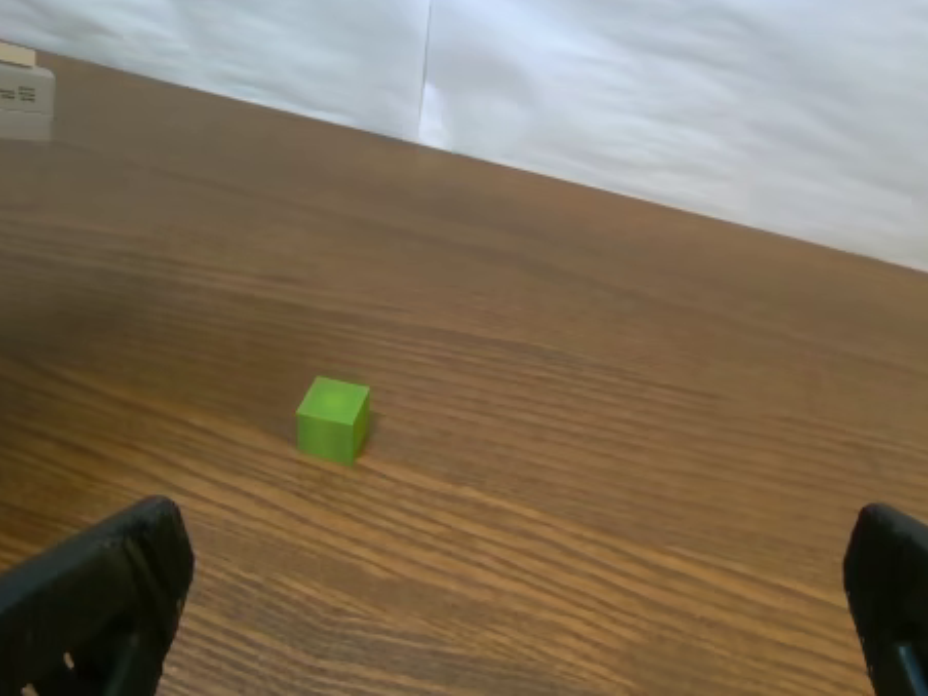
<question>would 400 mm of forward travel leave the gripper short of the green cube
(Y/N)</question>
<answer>N.</answer>
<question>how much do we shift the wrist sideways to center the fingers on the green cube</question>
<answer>Left by 86 mm.</answer>
